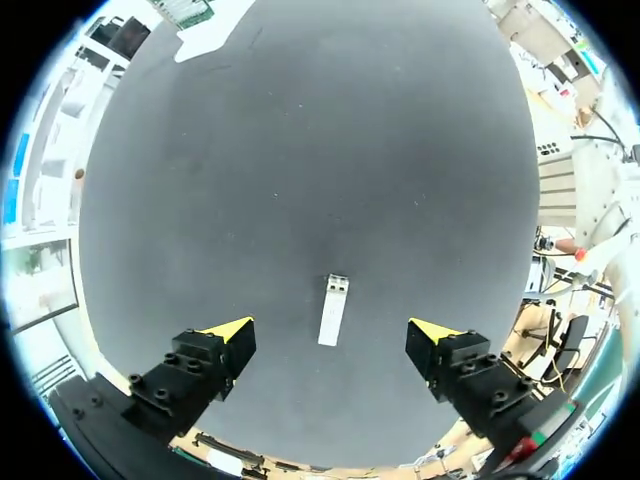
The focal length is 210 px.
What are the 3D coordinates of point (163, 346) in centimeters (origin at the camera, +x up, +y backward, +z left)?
(-11.7, -16.3, 19.1)

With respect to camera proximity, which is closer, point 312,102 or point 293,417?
point 312,102

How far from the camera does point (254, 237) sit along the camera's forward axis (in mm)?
150

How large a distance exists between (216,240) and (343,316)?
0.380ft

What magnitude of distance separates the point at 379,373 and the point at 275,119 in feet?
0.747

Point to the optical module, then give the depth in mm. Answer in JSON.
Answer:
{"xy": [334, 309], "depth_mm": 145}

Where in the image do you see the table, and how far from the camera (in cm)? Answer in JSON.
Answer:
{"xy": [299, 150], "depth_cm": 14.4}

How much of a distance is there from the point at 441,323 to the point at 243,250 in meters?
0.170

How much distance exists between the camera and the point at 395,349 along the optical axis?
0.496ft

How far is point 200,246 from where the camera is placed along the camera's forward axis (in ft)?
0.499

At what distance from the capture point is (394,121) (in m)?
0.139

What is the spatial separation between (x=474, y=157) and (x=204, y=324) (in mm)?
281

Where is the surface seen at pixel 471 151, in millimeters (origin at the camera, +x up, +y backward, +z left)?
(80, -137, -121)

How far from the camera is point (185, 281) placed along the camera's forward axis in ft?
0.509

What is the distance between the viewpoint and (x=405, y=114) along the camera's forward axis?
13.8 centimetres

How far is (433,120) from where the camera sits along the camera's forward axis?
13.7cm

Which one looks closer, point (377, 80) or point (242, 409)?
point (377, 80)

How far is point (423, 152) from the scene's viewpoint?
14.0 cm
